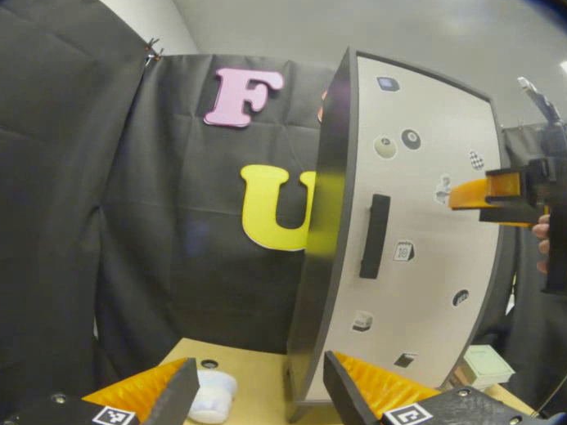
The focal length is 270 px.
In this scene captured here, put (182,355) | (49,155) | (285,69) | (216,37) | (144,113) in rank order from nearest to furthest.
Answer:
(49,155) → (182,355) → (144,113) → (285,69) → (216,37)

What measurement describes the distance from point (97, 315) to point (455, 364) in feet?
4.04

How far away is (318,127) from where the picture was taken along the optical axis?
3.326ft

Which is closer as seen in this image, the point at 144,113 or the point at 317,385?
the point at 317,385

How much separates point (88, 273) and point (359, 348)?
0.90 m

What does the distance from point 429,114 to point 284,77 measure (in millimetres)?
823

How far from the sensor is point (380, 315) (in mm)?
427

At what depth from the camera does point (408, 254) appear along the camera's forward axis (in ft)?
1.41

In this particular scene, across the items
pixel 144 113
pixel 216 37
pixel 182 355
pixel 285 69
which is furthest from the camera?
pixel 216 37

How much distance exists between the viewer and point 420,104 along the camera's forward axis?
43.9 cm

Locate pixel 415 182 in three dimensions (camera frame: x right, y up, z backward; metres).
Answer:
(0.241, 0.064, -0.431)

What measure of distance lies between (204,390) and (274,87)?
4.061 ft

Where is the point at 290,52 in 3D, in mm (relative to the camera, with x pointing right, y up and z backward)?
(109, 1845, -2186)

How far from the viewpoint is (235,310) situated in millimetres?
887

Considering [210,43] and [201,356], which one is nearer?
[201,356]

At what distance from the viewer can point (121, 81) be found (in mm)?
836

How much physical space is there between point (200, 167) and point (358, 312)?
780 mm

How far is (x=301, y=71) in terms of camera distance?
1064 millimetres

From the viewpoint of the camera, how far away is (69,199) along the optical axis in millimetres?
659

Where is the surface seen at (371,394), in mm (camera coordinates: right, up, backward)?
(43, -94, -88)

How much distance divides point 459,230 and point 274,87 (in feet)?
3.16

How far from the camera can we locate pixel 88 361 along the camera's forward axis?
2.021 feet

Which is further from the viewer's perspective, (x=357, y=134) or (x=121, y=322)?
(x=121, y=322)
